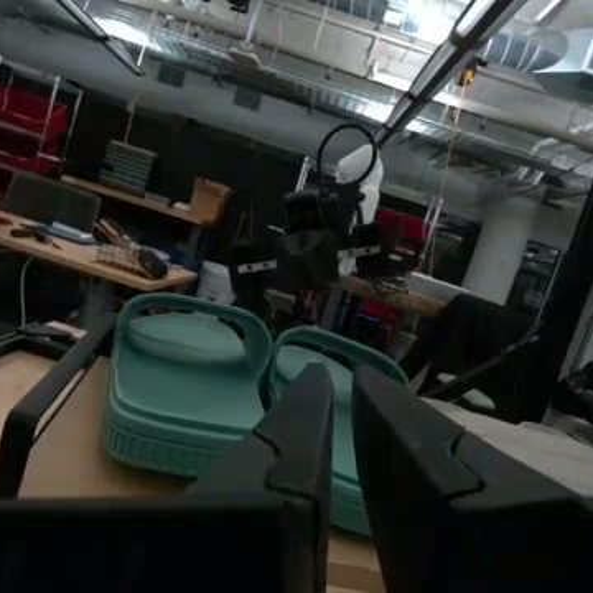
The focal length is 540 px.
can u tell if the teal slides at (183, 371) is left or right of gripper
Left, that's it.

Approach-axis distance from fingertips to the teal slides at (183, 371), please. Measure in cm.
About 20.7 cm, forward only.

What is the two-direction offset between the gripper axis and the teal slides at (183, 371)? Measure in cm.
Move the gripper 8.1 cm left and 10.2 cm down.

